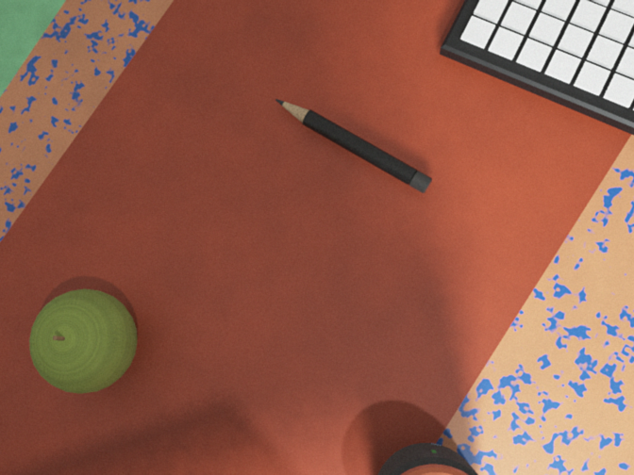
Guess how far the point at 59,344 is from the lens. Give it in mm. roughly 395 mm
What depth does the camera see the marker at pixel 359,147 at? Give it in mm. roughly 448 mm
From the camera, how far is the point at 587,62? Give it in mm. roughly 437 mm
